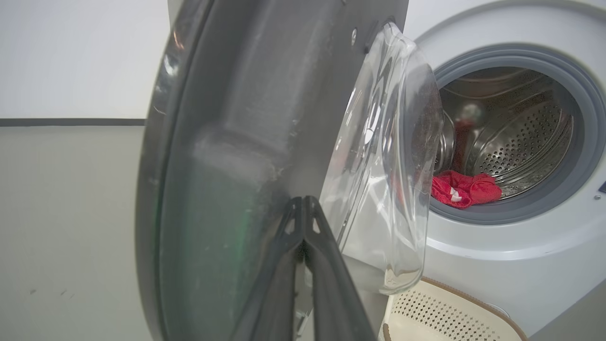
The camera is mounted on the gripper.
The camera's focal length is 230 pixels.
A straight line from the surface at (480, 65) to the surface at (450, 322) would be 59 cm long.
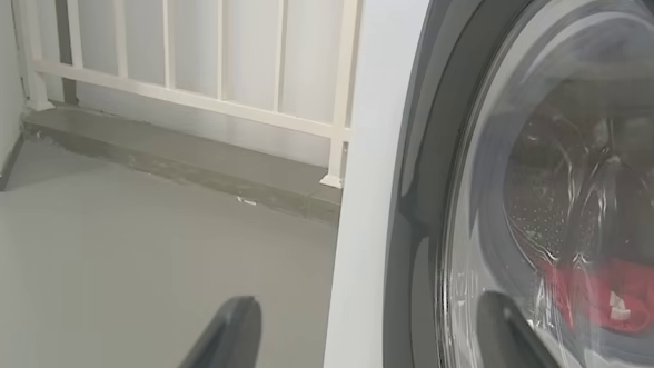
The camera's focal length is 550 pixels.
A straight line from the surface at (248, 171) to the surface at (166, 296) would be 59 cm long.
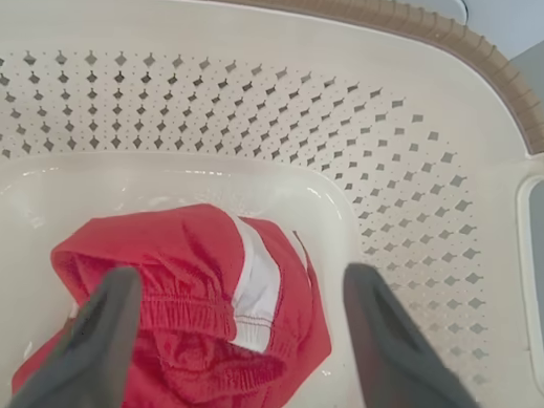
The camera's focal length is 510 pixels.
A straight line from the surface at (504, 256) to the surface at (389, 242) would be 6 cm long.
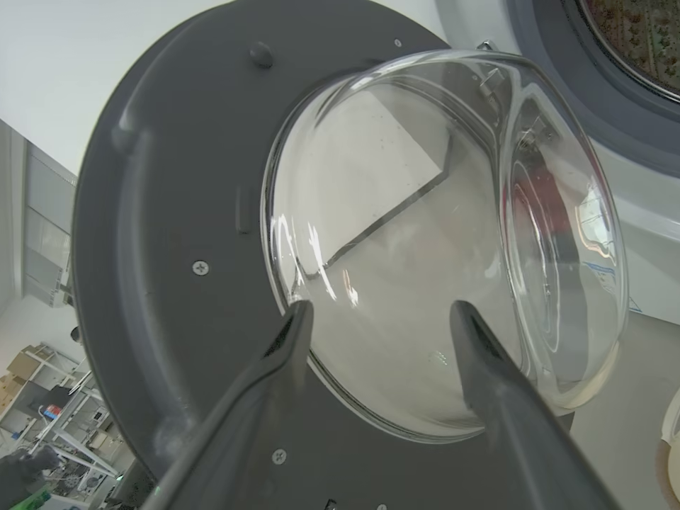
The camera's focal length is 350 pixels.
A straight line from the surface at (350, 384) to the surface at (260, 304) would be 7 cm long.
